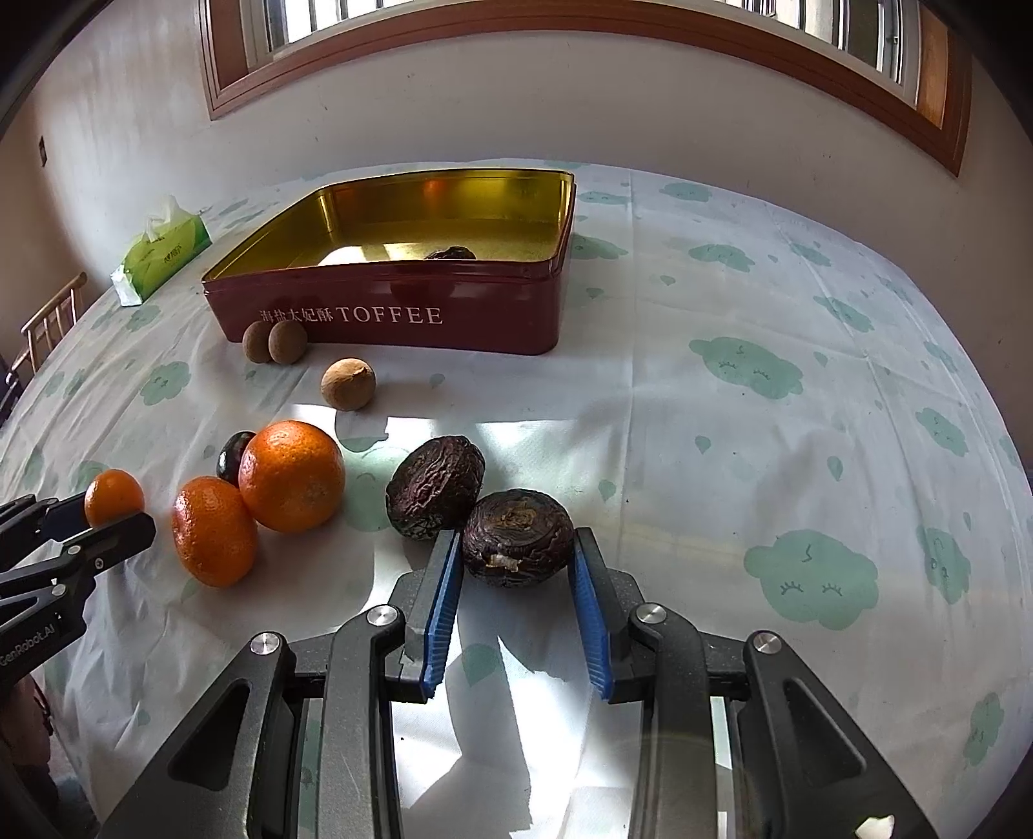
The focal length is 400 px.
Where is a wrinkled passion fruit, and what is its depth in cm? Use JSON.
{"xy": [518, 534], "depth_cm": 10.8}
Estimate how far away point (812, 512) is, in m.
0.135
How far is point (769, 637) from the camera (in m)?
0.062
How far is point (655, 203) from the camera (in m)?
0.345
